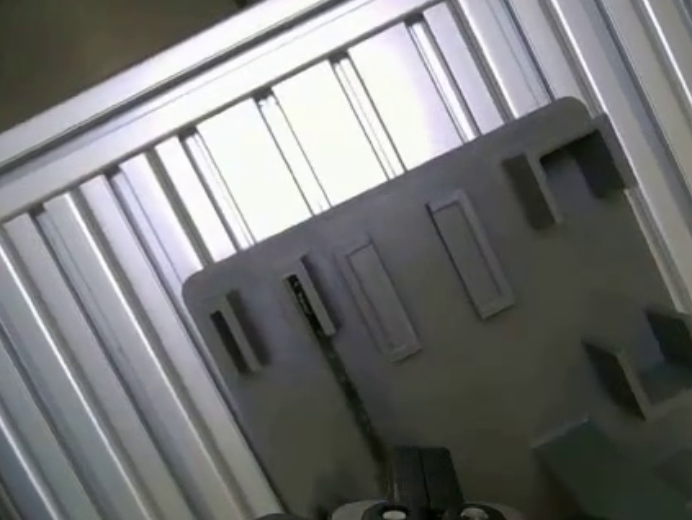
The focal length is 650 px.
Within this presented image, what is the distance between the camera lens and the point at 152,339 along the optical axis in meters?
0.310

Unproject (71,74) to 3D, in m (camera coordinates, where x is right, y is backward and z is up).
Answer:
(-0.484, -1.152, 0.327)

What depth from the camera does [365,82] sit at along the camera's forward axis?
30.3 centimetres

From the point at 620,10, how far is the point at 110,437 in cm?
31.9

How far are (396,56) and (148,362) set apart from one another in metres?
0.187

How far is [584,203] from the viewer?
0.298 m

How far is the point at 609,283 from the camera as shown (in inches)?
11.77

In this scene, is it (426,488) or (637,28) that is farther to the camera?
(637,28)

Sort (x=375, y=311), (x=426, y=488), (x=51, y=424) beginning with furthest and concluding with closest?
(x=51, y=424) → (x=375, y=311) → (x=426, y=488)

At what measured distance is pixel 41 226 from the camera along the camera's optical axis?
12.28 inches

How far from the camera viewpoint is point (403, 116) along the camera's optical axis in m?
0.303

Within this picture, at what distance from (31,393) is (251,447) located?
108 mm

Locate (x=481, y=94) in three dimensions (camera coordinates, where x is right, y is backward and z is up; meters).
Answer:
(0.064, -0.303, 0.078)

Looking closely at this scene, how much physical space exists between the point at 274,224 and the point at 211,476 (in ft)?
0.412

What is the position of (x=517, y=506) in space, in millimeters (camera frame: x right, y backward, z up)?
(83, -304, -119)

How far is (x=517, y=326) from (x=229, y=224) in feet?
0.472

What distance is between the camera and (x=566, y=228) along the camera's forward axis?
0.978ft

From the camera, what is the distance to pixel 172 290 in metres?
0.309

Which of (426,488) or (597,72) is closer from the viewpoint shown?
(426,488)

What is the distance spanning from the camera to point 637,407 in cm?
26.7

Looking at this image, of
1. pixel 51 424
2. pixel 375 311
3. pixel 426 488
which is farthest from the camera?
pixel 51 424

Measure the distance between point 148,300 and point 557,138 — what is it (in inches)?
7.83

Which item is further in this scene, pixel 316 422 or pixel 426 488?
pixel 316 422
